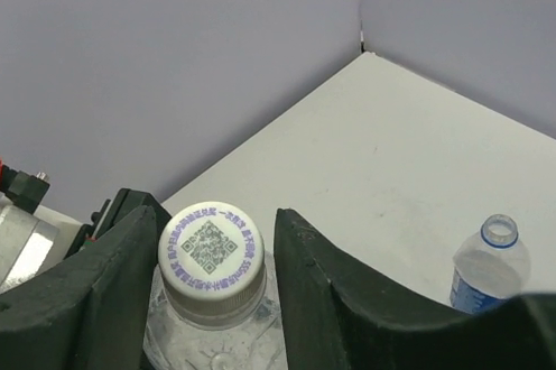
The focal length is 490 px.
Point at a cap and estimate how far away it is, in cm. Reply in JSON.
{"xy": [211, 252], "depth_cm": 13.1}
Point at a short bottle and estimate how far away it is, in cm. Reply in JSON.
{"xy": [492, 258], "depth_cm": 45.1}
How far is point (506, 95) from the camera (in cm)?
79.0
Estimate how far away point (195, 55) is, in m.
0.767
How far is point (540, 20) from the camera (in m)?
0.664
